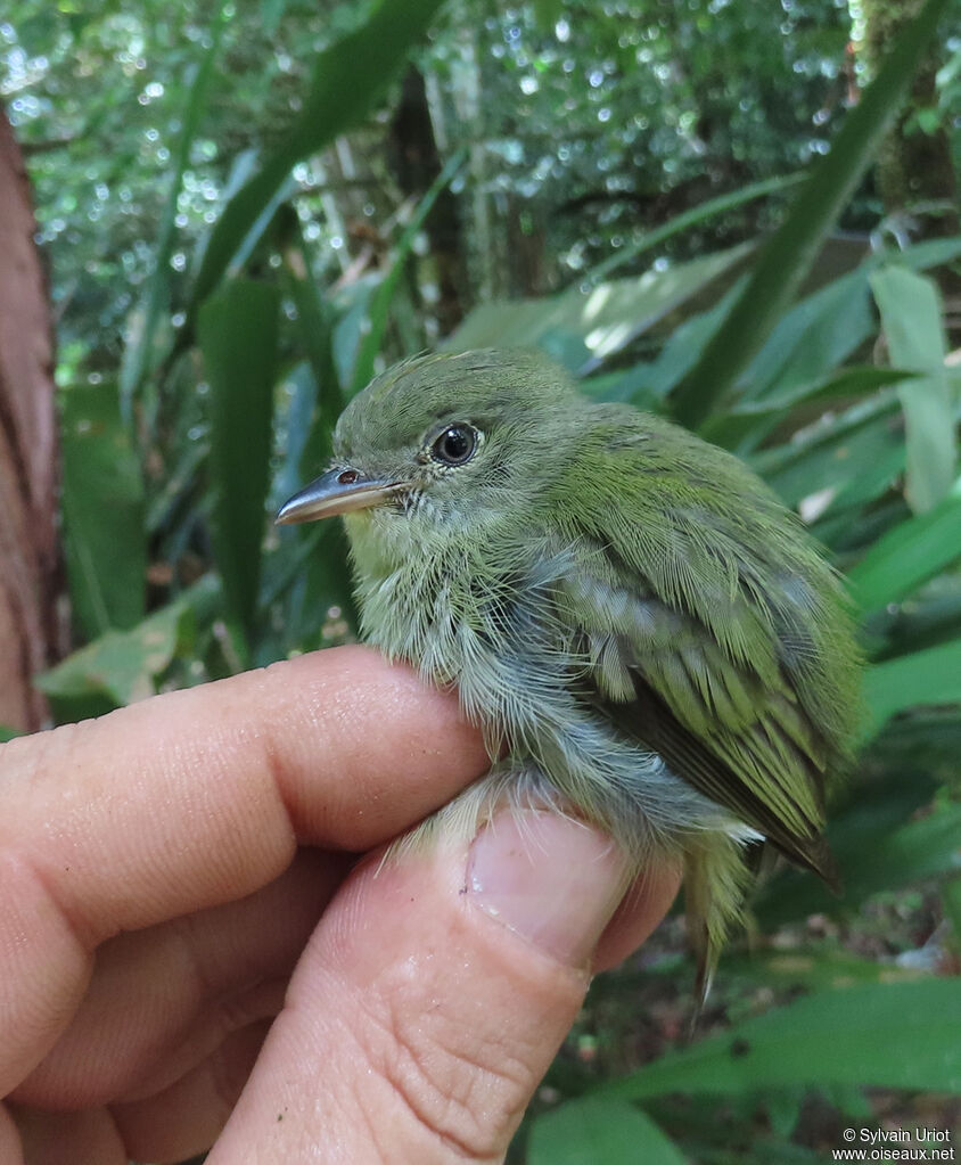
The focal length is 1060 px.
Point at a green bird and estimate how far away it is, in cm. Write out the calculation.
Location: (599, 615)
Edges: (375, 383), (831, 880)
Span in the image = sqrt((831 - 375)^2 + (880 - 383)^2) = 674 px
True span ≈ 5.5 cm
Depth = focal length * true span / span in the image = 1060 * 5.5 / 674 = 8.6 cm
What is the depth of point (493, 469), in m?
0.095
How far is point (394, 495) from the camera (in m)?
0.095
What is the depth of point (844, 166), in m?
0.119
